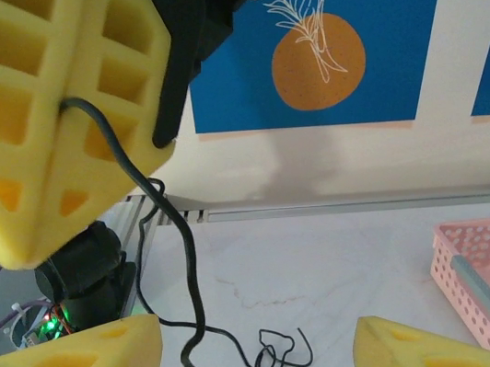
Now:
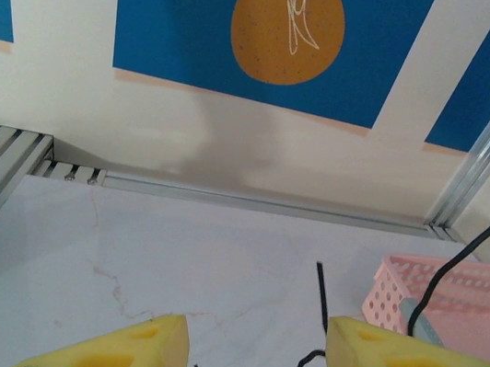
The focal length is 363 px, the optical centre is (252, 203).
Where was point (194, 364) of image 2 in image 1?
[297, 328]
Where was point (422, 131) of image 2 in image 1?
[465, 108]
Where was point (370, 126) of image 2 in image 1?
[413, 118]
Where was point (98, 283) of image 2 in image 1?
[222, 289]
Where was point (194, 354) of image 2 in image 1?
[297, 324]
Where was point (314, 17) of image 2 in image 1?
[336, 50]
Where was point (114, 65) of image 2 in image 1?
[197, 132]
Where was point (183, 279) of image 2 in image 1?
[281, 276]
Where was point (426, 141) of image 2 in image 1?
[473, 115]
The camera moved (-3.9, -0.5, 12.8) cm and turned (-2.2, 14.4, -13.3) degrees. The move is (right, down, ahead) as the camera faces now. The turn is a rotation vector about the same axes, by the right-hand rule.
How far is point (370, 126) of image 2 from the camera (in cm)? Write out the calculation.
In image 1: (413, 118)
Lens distortion: small
Corrected for the turn = (413, 118) rotated by (2.2, -14.4, 13.3) degrees = (330, 137)
Parallax in x = 330 − 370 = -40 px
Pixels from centre = 330 − 252 = 78 px
Depth = (focal length × move right − pixels from centre × move ahead) / parallax = (363 × (-3.9) − 78 × 12.8) / (-40) = (-1415.7 − 998.4) / (-40) = -2414.1 / (-40) = 60.4 cm
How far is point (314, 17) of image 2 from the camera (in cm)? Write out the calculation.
In image 1: (336, 50)
Lens distortion: small
Corrected for the turn = (336, 50) rotated by (2.2, -14.4, 13.3) degrees = (278, 52)
Parallax in x = 278 − 314 = -36 px
Pixels from centre = 278 − 252 = 26 px
Depth = (focal length × move right − pixels from centre × move ahead) / parallax = (363 × (-3.9) − 26 × 12.8) / (-36) = (-1415.7 − 332.8) / (-36) = -1748.5 / (-36) = 48.6 cm
